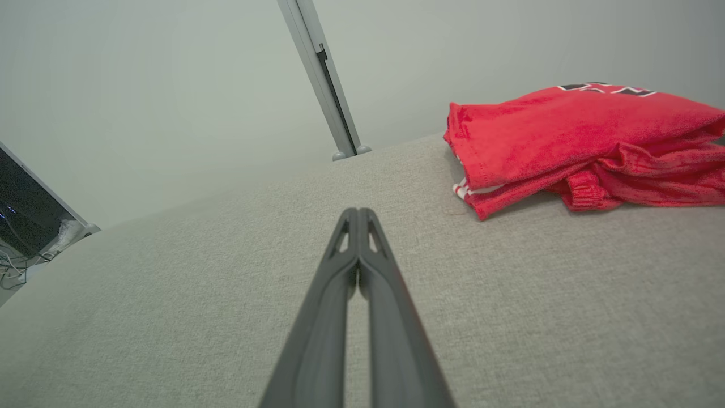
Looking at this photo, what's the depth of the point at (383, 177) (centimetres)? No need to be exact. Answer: 36 cm
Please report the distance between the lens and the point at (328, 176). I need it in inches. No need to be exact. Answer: 16 in
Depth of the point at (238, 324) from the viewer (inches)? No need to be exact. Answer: 9 in
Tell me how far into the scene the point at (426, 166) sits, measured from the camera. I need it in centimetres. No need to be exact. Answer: 35 cm
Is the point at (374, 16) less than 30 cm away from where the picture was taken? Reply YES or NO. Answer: NO
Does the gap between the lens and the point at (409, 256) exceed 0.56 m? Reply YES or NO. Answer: NO
